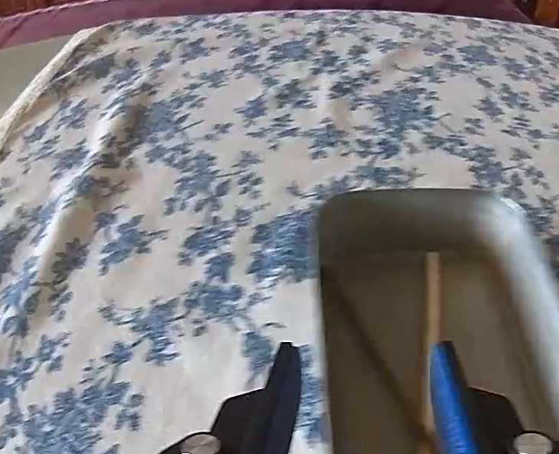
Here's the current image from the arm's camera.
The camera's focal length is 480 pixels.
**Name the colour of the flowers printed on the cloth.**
Blue

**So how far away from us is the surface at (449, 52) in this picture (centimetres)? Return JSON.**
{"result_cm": 52.8}

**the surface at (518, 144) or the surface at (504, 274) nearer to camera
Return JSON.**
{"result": "surface at (504, 274)"}

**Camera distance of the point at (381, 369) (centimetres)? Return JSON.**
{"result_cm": 24.1}

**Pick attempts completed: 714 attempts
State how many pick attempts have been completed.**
714 attempts

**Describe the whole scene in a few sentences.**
A deep metal tray with rounded corners sits on a pale cloth patterned with blue flowers, and a thin, light-coloured stick lies inside it. The two fingers of a gripper reach in from the bottom edge, and a strip of dark reddish material is visible at the top.

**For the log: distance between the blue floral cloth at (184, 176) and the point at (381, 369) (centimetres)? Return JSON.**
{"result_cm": 21.7}

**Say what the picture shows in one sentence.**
A gripper is held over a metal tray containing a thin stick, on a surface covered with a floral cloth.

